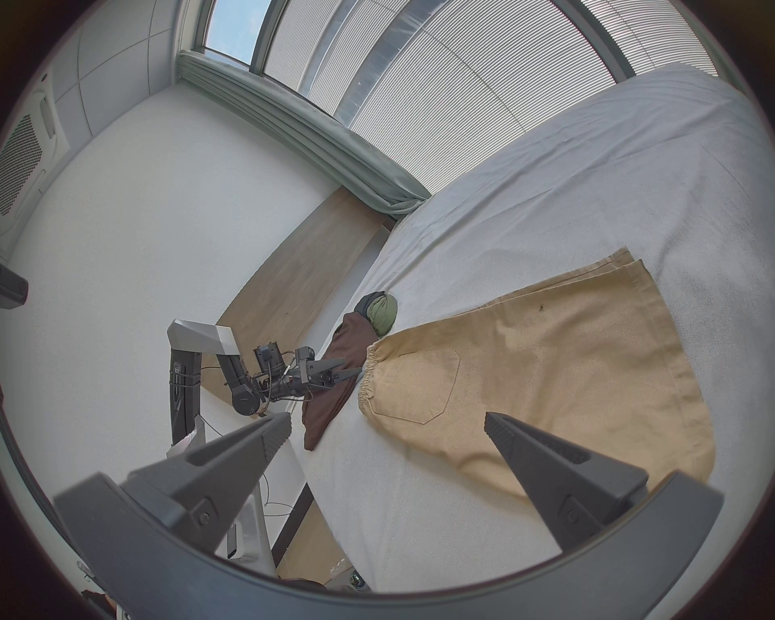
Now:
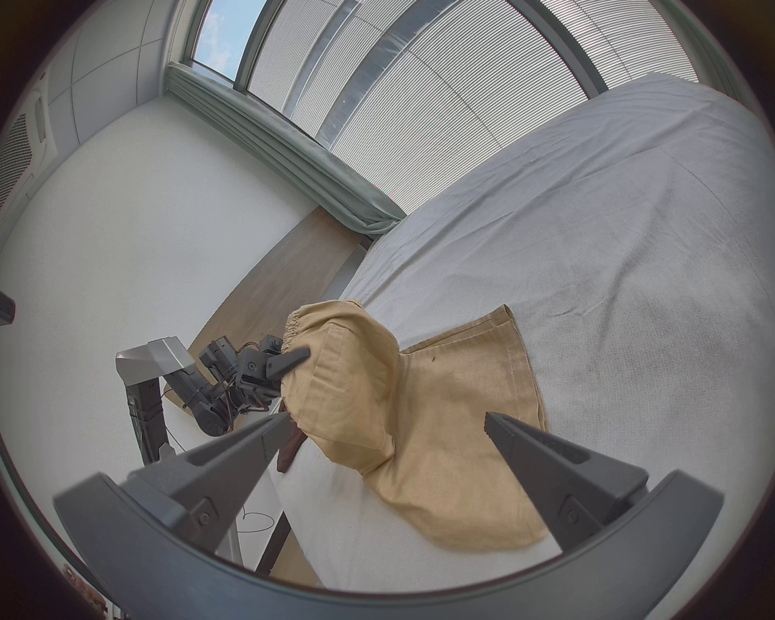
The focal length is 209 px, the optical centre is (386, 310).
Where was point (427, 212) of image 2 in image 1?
[454, 191]
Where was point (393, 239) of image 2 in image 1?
[419, 218]
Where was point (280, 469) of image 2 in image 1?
[307, 447]
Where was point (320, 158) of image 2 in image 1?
[342, 137]
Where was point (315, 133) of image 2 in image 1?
[332, 114]
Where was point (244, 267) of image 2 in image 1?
[267, 247]
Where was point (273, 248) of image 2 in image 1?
[297, 228]
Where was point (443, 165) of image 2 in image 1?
[469, 144]
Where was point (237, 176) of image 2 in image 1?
[257, 158]
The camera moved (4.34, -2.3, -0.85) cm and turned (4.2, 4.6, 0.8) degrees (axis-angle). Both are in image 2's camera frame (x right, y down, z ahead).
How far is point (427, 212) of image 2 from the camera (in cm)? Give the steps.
Match in image 1: (454, 191)
Lens distortion: too large to triangulate
Estimated depth ≈ 96.1 cm
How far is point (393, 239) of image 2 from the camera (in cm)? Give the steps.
Match in image 1: (419, 218)
Lens distortion: small
Without the rotation = (419, 218) rotated by (-4.2, -4.6, -0.8) degrees = (400, 236)
Disparity in x = 400 - 393 = 7 px, too small to triangulate
Estimated depth ≈ 110.9 cm
